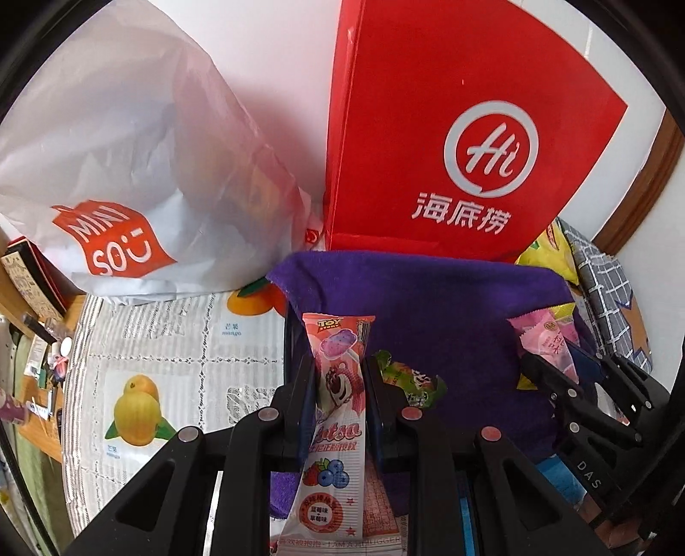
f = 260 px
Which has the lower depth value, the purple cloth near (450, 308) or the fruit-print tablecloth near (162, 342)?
Looks like the fruit-print tablecloth.
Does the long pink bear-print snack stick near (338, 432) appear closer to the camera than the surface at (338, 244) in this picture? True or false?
true
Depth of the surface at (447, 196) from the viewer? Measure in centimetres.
I'd say 18.4 centimetres.
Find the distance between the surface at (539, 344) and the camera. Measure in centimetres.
Its depth is about 13.7 centimetres.
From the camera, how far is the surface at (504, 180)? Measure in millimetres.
Approximately 164 millimetres.
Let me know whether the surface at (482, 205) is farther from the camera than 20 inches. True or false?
false
